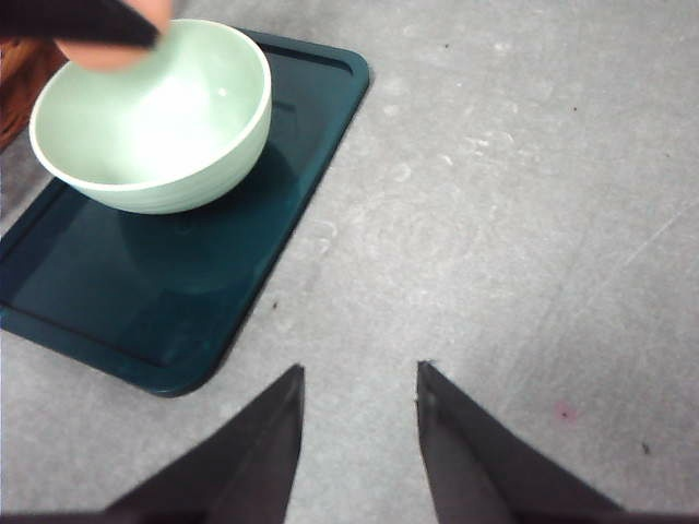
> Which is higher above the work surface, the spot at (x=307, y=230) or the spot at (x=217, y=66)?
The spot at (x=217, y=66)
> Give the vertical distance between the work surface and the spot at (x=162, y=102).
2.3 cm
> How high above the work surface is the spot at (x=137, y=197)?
5.4 cm
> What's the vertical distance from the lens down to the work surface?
24.8 cm
